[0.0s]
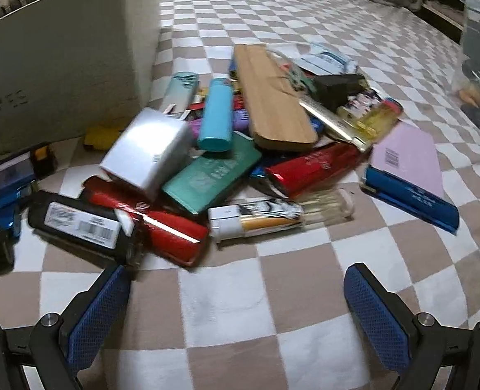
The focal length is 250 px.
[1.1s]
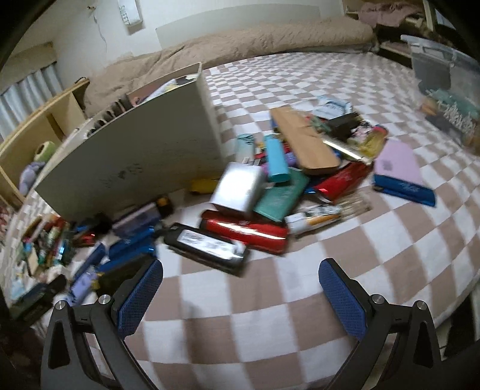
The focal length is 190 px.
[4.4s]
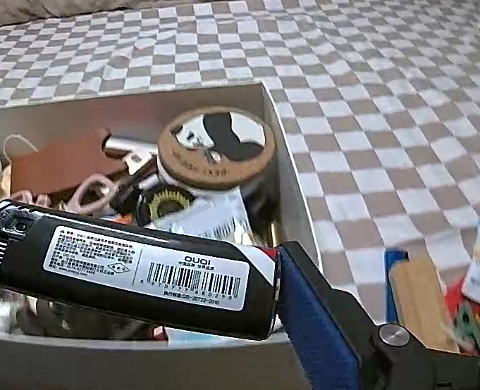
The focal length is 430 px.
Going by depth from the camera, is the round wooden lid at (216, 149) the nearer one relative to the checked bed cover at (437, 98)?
yes
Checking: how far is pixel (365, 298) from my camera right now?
0.338 metres
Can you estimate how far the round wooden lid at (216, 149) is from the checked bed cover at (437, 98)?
0.388 metres
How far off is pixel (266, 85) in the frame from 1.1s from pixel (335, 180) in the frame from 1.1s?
0.394 metres
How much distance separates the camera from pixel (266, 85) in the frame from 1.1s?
0.410 metres
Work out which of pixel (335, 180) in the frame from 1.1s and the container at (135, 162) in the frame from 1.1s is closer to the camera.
pixel (335, 180) in the frame from 1.1s
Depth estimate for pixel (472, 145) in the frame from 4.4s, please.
0.483 metres
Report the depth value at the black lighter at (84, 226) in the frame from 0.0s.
0.107 metres
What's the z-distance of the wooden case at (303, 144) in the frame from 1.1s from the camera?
0.186 metres
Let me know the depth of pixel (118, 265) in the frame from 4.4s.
0.096 metres
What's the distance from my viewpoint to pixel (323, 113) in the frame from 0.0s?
0.186 metres
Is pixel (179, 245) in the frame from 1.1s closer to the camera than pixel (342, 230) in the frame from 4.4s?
yes
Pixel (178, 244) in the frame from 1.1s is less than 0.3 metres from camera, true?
yes
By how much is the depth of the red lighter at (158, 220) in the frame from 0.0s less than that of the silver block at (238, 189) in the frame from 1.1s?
0.038 metres
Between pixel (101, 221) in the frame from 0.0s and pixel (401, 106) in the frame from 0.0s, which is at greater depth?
pixel (401, 106) in the frame from 0.0s
